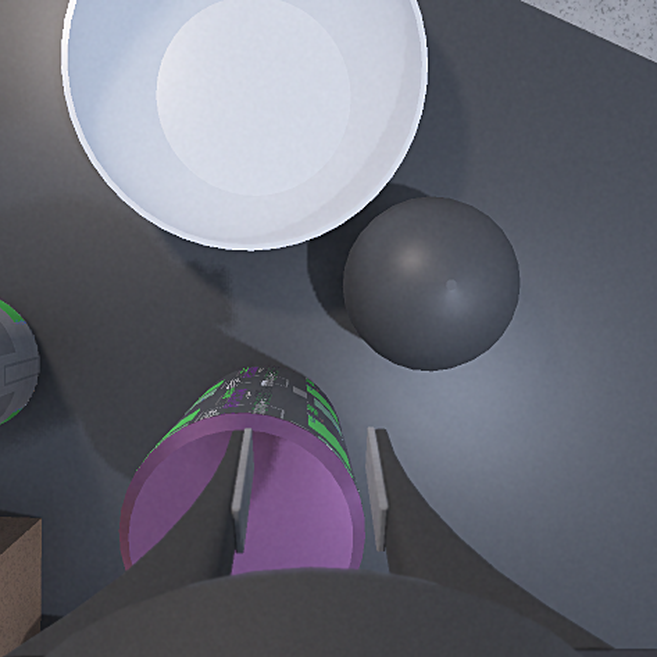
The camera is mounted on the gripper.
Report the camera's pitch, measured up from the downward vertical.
around 5 deg

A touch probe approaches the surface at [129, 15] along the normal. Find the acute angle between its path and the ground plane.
around 41 deg

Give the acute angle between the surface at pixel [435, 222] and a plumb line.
around 50 deg

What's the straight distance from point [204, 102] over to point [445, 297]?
around 14.5 centimeters

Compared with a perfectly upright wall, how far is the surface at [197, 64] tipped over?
around 90 deg

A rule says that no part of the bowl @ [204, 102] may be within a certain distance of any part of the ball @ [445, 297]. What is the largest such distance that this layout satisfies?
around 0.6 centimeters

